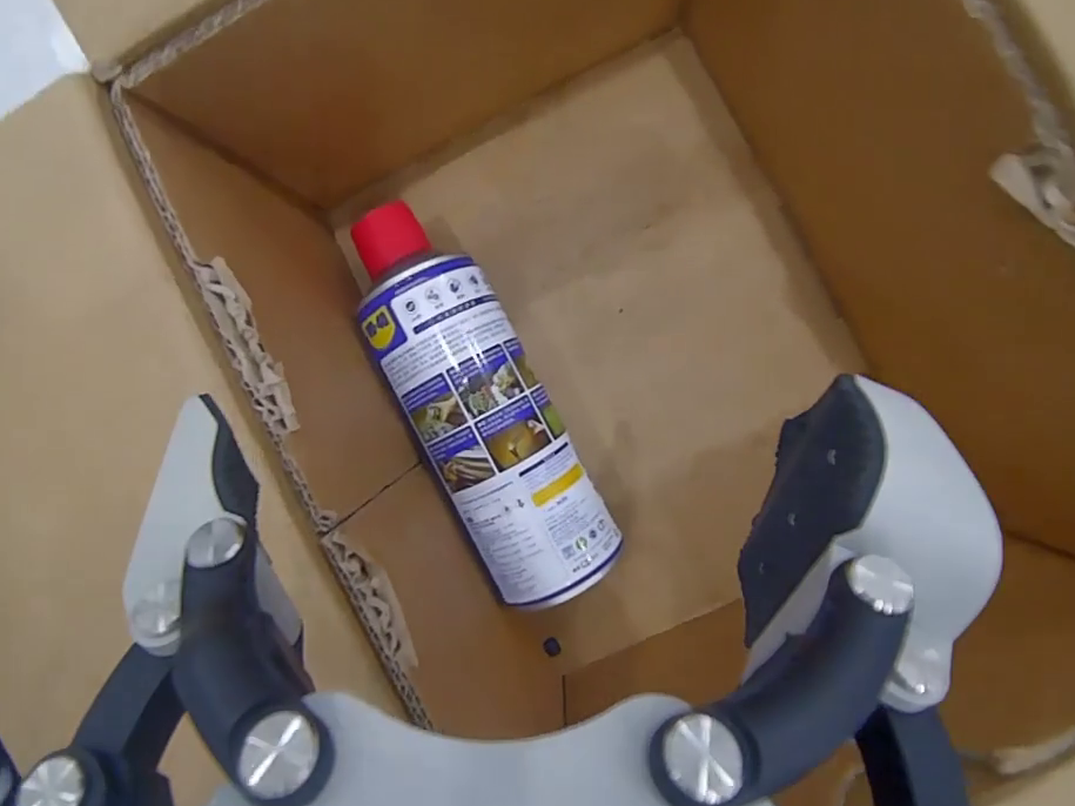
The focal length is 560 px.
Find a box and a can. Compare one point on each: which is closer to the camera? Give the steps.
Box: pixel (900, 123), depth: about 18.3 cm
Can: pixel (477, 407), depth: about 23.6 cm
Comparison: 18.3 < 23.6
Closer to the camera: box
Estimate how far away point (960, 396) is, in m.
0.224
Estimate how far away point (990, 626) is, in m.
0.194
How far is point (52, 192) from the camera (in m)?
0.153
